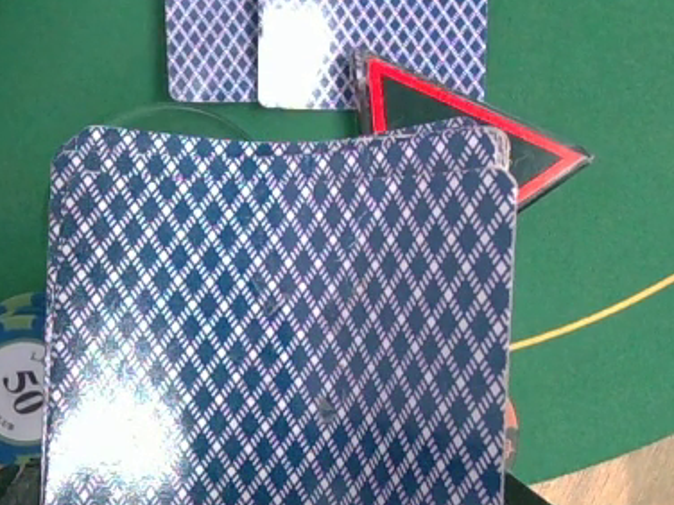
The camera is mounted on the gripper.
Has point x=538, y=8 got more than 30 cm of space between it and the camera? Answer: no
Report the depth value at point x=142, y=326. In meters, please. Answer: about 0.077 m
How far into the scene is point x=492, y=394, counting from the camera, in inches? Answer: about 3.1 in
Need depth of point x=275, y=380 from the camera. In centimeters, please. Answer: about 8.0 cm
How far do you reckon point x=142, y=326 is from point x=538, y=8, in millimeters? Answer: about 164 mm
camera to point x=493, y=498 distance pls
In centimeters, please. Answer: about 7.9 cm
